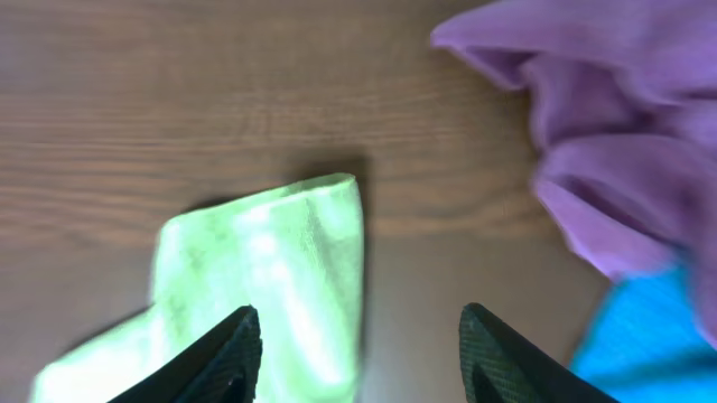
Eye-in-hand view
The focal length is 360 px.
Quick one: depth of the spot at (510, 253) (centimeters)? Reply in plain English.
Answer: 29.3 centimetres.
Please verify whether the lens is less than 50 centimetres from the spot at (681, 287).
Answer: yes
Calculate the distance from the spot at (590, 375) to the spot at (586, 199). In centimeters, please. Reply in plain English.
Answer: It's about 13.9 centimetres.
